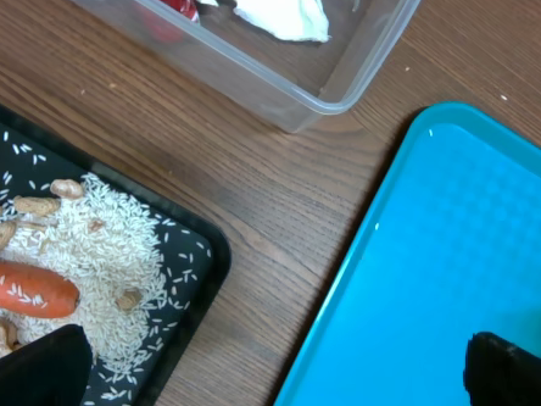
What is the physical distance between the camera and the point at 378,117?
0.34m

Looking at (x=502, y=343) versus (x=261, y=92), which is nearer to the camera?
(x=502, y=343)

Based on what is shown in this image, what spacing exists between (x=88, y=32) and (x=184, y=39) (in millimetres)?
101

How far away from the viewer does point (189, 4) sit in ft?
0.96

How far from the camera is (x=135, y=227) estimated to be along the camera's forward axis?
0.29 metres

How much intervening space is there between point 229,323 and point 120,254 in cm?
9.6

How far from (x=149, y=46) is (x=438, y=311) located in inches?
12.42

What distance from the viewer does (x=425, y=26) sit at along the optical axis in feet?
1.16

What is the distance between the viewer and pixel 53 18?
29.8cm

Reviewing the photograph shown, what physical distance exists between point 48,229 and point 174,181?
93 millimetres

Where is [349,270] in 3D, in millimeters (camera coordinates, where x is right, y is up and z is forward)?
(63, -54, 317)

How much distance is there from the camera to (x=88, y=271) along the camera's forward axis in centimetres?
27.7

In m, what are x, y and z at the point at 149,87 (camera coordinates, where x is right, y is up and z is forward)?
(-0.093, 0.089, 0.306)

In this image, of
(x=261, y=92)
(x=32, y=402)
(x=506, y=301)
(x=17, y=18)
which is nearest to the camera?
(x=32, y=402)

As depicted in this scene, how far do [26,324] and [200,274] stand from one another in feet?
0.40

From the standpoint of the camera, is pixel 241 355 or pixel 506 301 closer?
pixel 241 355

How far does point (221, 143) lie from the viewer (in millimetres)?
312

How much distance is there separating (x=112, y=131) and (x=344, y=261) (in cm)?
20.3

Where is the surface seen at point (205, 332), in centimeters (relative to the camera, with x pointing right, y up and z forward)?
(-4.9, -9.7, 29.7)

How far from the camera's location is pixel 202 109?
0.31m

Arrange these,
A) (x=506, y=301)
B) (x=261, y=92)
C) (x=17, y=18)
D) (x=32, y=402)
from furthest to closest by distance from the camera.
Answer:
(x=506, y=301)
(x=17, y=18)
(x=261, y=92)
(x=32, y=402)

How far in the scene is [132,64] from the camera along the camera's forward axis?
1.001 feet
